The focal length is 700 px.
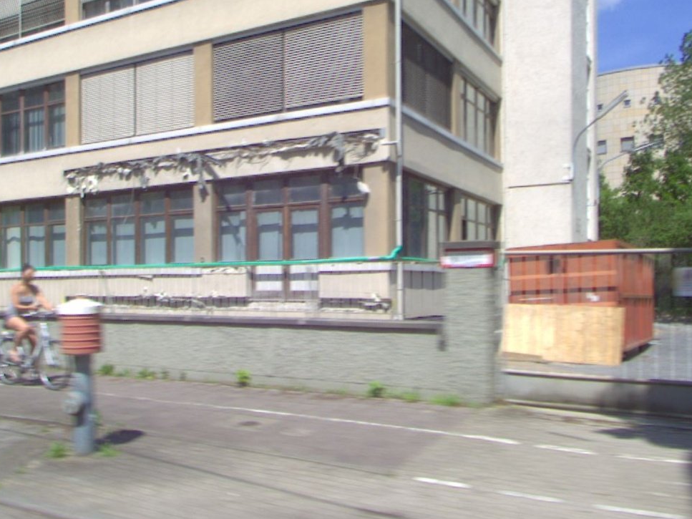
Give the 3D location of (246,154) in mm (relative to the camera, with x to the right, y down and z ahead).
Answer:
(-3003, -3030, 20906)

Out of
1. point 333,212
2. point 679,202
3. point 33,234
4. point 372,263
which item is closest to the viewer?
point 372,263

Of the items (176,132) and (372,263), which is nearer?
(372,263)

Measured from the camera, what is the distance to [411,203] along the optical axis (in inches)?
856

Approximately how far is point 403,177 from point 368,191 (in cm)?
174

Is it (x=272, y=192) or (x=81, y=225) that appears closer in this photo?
(x=272, y=192)

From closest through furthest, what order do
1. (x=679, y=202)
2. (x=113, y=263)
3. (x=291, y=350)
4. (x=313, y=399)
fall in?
(x=313, y=399) < (x=291, y=350) < (x=113, y=263) < (x=679, y=202)

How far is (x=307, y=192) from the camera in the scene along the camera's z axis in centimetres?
2065

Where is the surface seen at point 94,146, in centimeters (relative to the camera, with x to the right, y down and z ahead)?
(-871, -377, 2370)

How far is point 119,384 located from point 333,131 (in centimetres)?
1136

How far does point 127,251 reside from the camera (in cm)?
2379

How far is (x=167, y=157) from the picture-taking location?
22260mm

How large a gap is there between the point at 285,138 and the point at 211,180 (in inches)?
114

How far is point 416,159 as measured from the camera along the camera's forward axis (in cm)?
2068

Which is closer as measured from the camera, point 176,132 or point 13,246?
point 176,132

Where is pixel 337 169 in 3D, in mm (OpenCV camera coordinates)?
(-282, -2431, 19857)

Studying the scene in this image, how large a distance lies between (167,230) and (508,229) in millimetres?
14146

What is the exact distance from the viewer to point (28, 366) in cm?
1007

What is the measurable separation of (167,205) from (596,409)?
1700cm

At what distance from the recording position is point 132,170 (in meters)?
22.9

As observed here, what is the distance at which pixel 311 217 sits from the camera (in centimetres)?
2060

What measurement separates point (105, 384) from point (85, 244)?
15424mm

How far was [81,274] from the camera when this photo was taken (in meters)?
23.9
